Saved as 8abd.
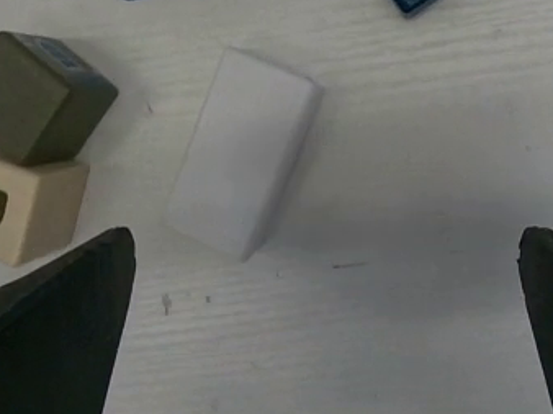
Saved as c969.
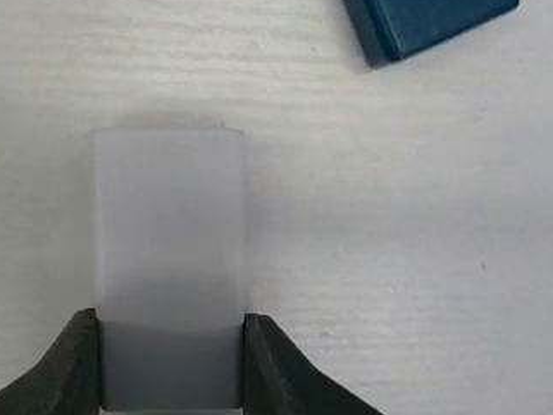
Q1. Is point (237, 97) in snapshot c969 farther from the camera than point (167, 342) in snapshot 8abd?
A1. nope

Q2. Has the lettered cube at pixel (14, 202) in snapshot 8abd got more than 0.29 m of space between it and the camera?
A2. nope

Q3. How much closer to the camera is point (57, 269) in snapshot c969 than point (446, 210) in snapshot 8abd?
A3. 0.047 m

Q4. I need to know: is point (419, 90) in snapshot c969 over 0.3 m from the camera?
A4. nope

